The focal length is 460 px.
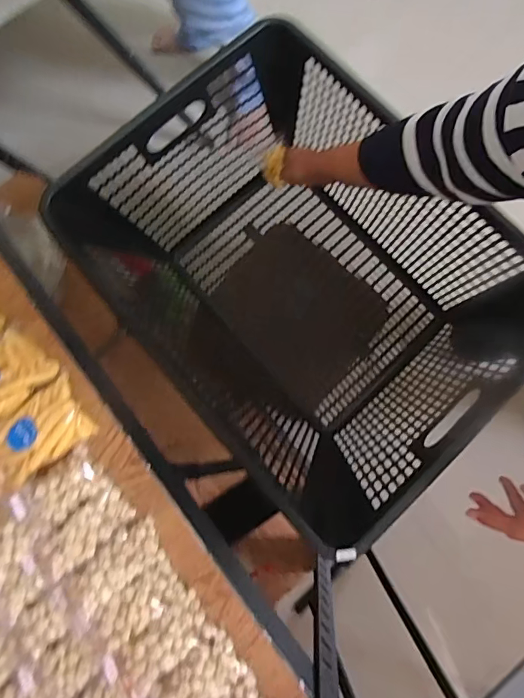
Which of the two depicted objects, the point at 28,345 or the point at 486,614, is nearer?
the point at 28,345

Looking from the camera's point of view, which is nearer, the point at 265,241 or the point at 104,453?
the point at 104,453

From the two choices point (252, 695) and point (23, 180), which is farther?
point (23, 180)

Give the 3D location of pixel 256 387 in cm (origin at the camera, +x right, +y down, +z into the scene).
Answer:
(-0.4, 5.2, 85.3)

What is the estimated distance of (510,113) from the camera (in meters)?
0.269

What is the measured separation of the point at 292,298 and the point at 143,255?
0.279 metres

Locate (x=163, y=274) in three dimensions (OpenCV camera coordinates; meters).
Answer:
(-0.175, -0.148, 0.834)

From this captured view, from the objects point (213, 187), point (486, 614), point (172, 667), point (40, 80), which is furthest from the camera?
point (486, 614)

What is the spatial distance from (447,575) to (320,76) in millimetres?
1513

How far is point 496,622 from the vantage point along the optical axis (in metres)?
1.504

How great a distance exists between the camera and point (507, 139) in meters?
0.282

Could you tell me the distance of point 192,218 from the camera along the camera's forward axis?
0.800 metres

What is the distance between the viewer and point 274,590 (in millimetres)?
815

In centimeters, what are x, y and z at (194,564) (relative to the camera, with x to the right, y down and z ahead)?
(-5.9, 18.9, 49.4)

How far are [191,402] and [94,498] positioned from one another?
135mm

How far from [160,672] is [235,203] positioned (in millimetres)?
662

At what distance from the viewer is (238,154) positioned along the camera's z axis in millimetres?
737

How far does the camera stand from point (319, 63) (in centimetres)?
54.2

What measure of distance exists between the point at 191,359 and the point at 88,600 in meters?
0.427

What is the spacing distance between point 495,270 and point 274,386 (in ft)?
1.405

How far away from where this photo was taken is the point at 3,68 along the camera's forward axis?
1.159m

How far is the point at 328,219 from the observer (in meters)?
0.822

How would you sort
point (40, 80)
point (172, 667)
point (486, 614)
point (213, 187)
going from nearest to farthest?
1. point (172, 667)
2. point (213, 187)
3. point (40, 80)
4. point (486, 614)
